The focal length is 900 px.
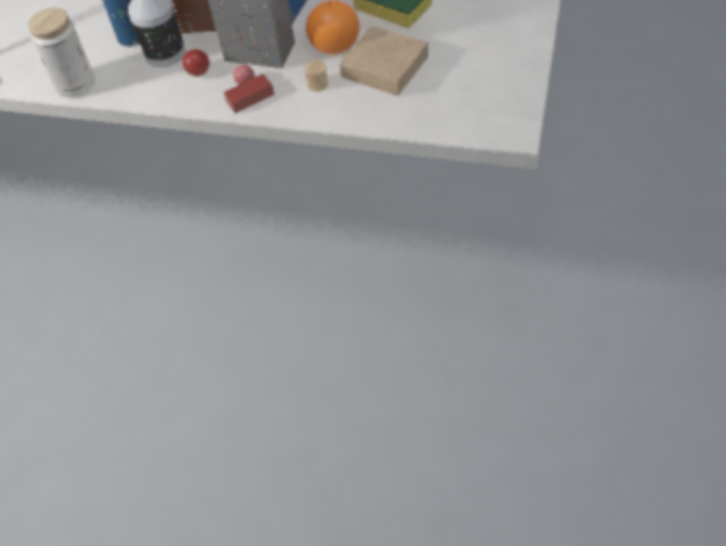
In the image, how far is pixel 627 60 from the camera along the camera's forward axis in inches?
88.27

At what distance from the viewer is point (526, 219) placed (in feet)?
6.50

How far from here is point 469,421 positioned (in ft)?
5.64

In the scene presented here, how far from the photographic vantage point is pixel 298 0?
1.41 meters

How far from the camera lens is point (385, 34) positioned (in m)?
1.33

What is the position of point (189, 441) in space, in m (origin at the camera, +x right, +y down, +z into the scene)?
(-0.334, 0.322, 1.737)

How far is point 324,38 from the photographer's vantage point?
1.31 m

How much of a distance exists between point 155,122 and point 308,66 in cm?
24.8

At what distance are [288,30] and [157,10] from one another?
199 millimetres

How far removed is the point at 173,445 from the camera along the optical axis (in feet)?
5.69

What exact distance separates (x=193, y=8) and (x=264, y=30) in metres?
0.16

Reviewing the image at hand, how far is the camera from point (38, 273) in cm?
200.1

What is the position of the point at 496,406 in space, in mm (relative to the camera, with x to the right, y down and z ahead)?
(249, 247, 1734)

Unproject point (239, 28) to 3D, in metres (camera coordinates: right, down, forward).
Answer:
(-0.184, -0.363, 1.303)

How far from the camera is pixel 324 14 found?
1.30 m
